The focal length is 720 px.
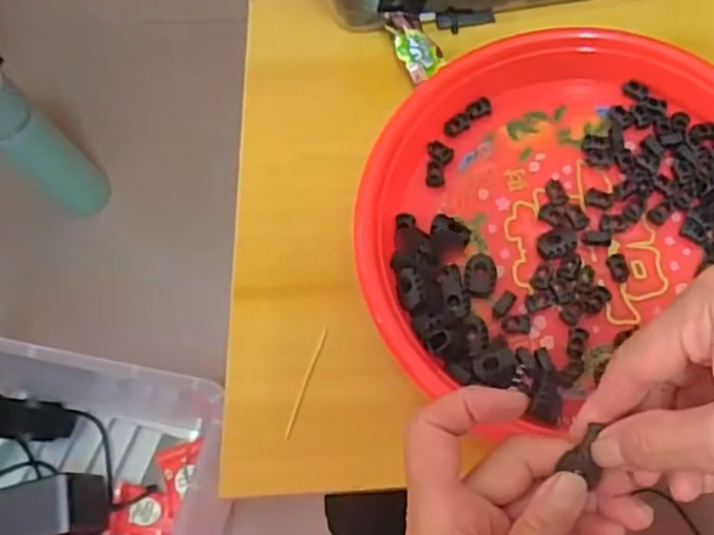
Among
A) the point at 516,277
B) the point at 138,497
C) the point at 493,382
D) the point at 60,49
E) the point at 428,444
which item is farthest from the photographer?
the point at 60,49

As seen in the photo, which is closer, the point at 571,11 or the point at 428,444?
the point at 428,444

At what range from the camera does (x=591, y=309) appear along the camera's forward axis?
362 mm

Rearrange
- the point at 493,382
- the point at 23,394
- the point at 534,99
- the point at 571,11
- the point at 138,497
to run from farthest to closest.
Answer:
the point at 23,394, the point at 138,497, the point at 571,11, the point at 534,99, the point at 493,382

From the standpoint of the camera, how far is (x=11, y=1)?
1.20 m

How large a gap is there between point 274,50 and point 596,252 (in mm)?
233

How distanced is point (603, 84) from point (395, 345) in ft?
0.67

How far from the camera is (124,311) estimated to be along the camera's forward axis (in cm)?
128.3

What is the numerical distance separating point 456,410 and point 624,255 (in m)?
0.16

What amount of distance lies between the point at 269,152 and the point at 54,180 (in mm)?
594

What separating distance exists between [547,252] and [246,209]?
0.549ft

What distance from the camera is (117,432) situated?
70.1 cm

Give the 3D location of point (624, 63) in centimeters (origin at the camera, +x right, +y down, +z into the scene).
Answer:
(15.7, -12.0, 40.4)

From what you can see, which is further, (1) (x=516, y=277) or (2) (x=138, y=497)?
(2) (x=138, y=497)

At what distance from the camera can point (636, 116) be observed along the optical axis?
0.40 m

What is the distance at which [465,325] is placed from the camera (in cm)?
36.3

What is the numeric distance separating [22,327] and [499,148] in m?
0.94

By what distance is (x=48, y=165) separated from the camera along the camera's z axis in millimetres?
937

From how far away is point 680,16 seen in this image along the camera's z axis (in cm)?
45.5

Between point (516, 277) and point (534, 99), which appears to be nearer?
point (516, 277)

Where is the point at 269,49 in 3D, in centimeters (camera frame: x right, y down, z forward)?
(-4.9, -13.2, 46.3)

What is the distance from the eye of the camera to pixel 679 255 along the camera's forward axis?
0.37 metres

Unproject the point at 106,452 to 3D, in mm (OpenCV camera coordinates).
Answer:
(-219, 170, 697)
